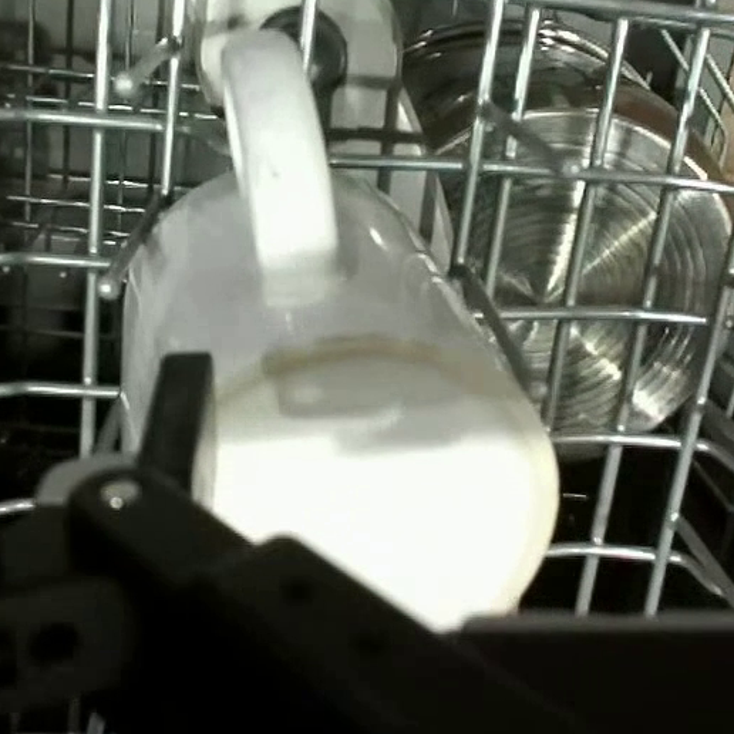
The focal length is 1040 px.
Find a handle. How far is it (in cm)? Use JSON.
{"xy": [273, 118], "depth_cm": 17.9}
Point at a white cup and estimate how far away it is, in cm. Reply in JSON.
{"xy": [374, 445], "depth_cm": 16.5}
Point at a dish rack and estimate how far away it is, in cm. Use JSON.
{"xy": [77, 111], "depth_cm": 29.6}
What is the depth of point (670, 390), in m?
0.520
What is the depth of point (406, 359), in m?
0.172
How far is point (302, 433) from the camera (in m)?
0.163
